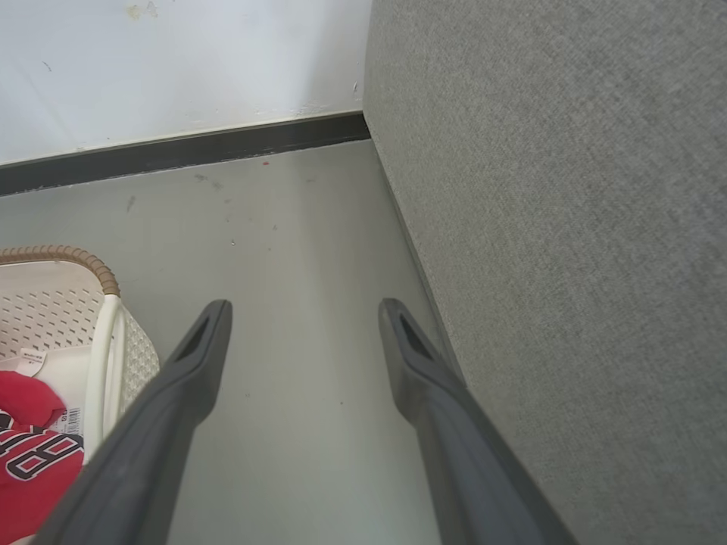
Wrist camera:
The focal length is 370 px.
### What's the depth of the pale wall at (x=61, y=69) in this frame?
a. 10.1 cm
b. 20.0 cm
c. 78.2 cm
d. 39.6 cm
d

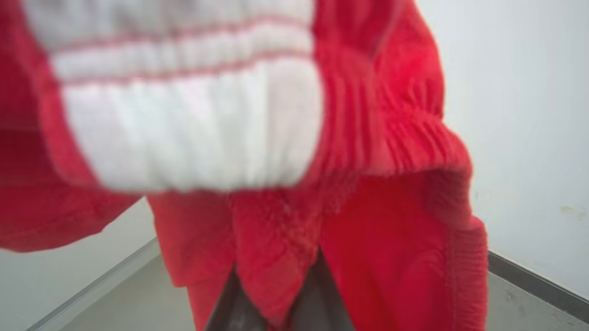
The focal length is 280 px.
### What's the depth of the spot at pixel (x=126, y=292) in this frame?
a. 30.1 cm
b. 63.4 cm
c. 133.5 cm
b

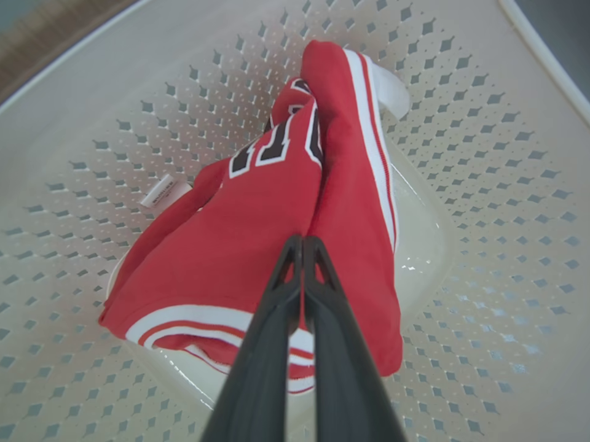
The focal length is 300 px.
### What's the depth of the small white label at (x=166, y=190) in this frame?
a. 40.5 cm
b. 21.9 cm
b

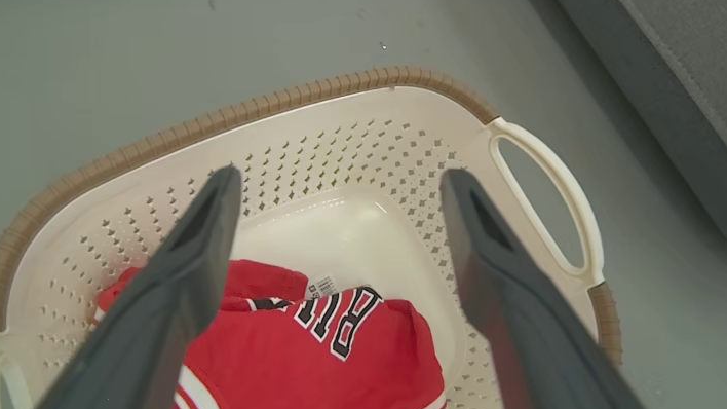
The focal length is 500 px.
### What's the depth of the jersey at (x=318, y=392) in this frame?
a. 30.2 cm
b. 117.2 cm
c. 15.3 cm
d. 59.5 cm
a

